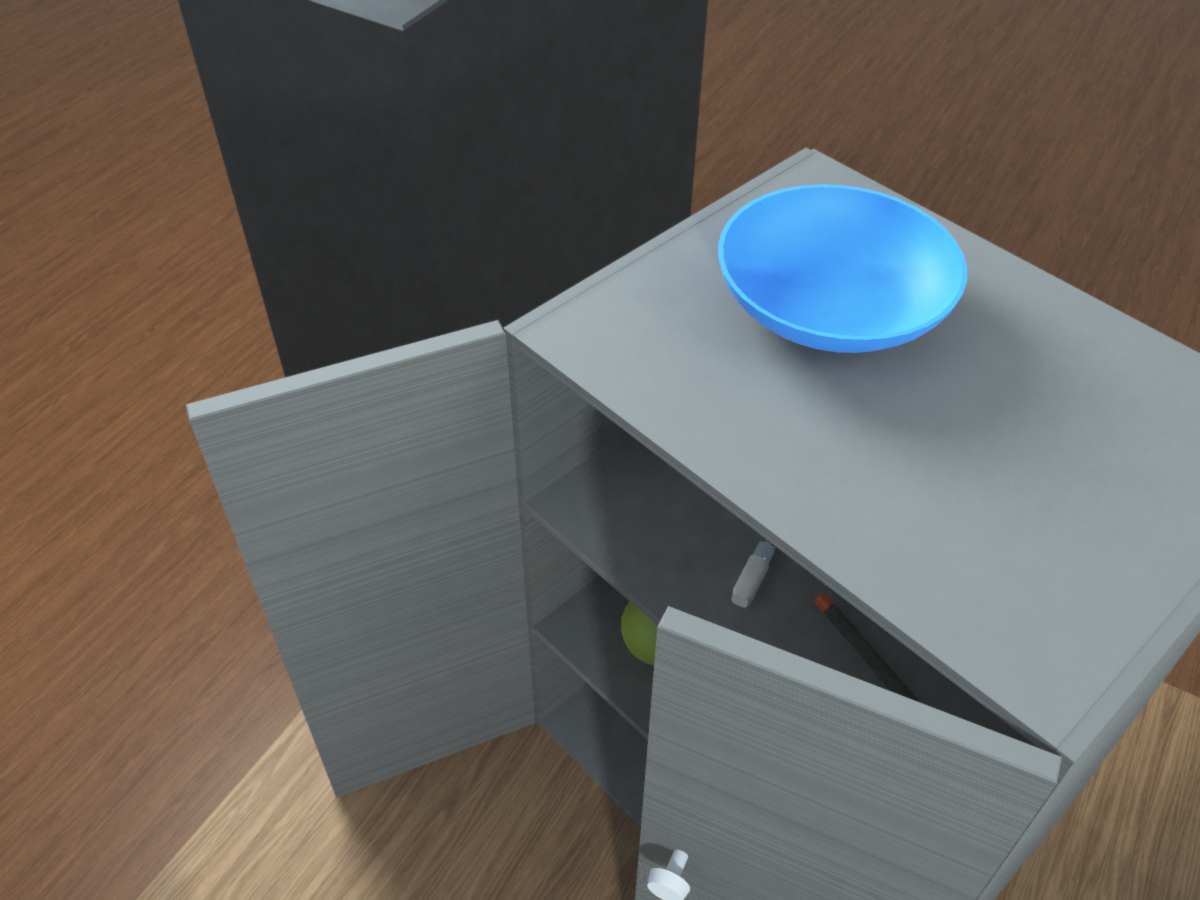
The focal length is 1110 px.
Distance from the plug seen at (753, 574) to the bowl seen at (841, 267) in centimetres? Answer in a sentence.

Going straight from the bowl seen at (841, 267) to the plug seen at (753, 574) covers 21.2 cm.

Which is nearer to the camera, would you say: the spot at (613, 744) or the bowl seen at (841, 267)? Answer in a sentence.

Depth-wise, of the spot at (613, 744) and the bowl seen at (841, 267), the nearer is the bowl seen at (841, 267).

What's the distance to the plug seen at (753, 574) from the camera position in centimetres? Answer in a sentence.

The image puts the plug seen at (753, 574) at a depth of 75.2 cm.

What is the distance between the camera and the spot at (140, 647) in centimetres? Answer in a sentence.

The estimated depth of the spot at (140, 647) from the camera is 211.3 cm.

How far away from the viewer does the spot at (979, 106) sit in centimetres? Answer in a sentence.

Relative to the camera, the spot at (979, 106) sits at a depth of 341.7 cm.

